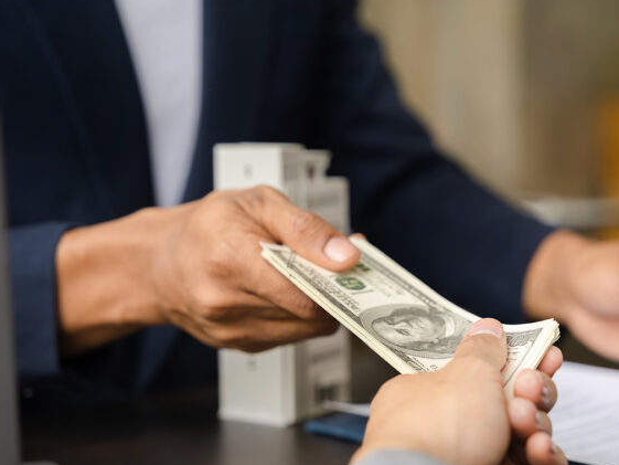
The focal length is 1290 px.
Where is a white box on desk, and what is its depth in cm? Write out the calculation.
Location: (307, 360)
Opposite edges: (285, 146), (285, 424)
Apparent size = 424 - 146 = 278 px
Physical size ≈ 17.9 cm
Distance from the camera = focal length * physical size / apparent size = 1290 * 17.9 / 278 = 83.1 cm
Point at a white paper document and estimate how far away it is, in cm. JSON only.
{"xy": [611, 415], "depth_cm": 79.1}
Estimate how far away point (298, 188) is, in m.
0.823
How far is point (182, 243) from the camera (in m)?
0.745
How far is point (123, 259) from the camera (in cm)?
79.9
